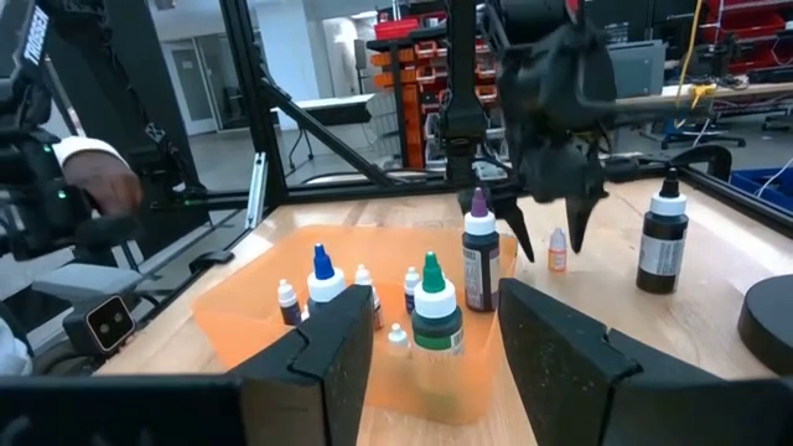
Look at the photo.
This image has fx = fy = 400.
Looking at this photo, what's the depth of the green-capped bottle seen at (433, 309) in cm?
25.9
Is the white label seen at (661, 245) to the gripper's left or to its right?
right
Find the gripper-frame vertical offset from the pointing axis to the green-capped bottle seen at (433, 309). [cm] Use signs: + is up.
-8.6
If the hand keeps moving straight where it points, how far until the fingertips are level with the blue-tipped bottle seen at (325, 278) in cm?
17.0
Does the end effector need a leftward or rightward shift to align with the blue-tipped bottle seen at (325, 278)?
left
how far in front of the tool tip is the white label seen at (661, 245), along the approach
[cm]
24.7
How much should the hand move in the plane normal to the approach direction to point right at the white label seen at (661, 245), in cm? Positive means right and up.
23.6, -9.4
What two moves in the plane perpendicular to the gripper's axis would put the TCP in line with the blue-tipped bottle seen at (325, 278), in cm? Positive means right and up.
-6.4, -8.7
